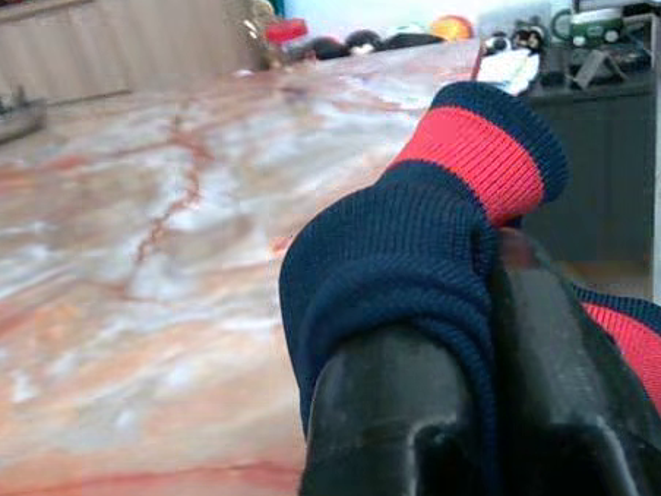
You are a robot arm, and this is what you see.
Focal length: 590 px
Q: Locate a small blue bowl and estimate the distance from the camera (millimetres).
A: No small blue bowl in this image.
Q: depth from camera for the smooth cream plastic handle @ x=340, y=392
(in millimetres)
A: No smooth cream plastic handle in view.
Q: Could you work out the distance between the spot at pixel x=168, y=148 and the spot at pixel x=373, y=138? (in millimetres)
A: 242
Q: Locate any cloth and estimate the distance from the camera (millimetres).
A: x=421, y=240, 68 millimetres
